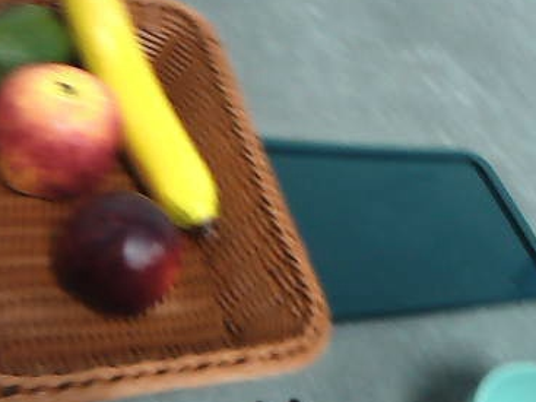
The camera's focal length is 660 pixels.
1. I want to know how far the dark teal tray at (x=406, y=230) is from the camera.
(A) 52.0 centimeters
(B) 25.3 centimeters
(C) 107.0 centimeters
A
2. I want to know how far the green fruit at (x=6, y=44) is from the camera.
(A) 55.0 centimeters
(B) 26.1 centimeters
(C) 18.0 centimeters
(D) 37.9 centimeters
D
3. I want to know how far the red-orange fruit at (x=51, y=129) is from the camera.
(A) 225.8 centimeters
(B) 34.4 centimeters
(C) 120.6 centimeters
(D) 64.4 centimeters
B
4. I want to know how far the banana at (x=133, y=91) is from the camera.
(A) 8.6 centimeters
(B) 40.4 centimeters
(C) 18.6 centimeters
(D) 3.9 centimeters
B
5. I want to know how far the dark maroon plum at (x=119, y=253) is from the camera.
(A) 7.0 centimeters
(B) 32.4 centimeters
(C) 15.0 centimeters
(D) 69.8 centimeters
B
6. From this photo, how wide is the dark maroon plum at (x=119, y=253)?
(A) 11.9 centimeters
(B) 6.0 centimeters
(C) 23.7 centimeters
B
